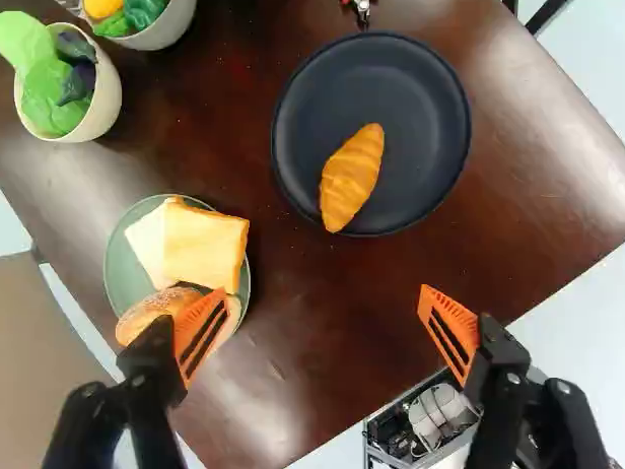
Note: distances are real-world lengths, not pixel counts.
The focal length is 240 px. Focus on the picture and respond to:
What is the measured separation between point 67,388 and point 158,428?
2.351 feet

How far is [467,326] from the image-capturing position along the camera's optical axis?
5.05 inches

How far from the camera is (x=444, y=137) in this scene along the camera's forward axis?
1.003 feet

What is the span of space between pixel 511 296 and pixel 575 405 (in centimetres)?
27.0

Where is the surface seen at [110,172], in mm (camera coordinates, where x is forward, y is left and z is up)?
(417, 337, 104)

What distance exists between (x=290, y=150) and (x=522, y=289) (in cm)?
36.3

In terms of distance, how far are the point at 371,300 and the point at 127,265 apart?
40.0 centimetres

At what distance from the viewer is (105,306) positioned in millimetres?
434

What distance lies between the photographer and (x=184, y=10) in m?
0.332

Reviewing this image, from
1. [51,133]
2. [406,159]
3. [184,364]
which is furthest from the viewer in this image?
[51,133]

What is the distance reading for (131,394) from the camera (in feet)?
0.317

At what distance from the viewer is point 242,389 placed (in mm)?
389

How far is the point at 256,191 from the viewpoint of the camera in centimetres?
36.9

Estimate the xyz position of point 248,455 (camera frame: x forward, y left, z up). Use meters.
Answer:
(0.392, 0.110, -0.375)

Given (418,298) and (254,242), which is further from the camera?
(254,242)

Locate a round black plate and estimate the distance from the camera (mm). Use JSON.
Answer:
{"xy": [425, 105], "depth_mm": 310}

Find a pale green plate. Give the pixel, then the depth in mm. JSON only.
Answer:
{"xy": [116, 260], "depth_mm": 406}

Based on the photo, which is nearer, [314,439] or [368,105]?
[368,105]

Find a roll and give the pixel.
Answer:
[152, 312]

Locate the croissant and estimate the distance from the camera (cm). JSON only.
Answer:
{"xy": [351, 177], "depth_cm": 29.2}

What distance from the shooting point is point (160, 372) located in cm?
10.9
